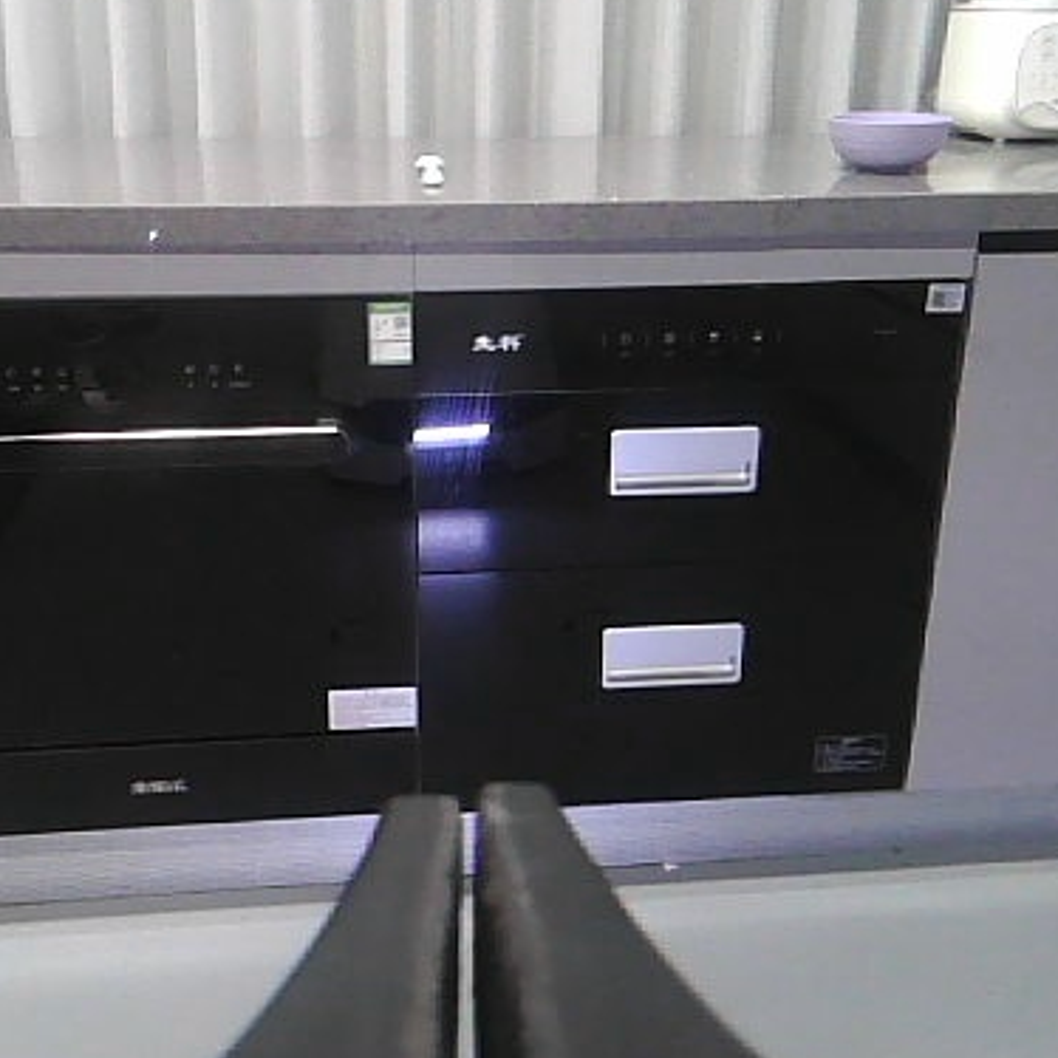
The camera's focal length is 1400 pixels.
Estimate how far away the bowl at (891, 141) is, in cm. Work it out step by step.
True size ≈ 11.8 cm
Endpoints: (833, 141), (943, 141)
Apparent size = 943 − 833 = 110 px
Depth = focal length × true size / apparent size = 1400 × 11.8 / 110 = 150.2 cm
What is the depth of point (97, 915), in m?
1.636
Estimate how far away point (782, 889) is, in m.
1.725
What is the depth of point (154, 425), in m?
1.421
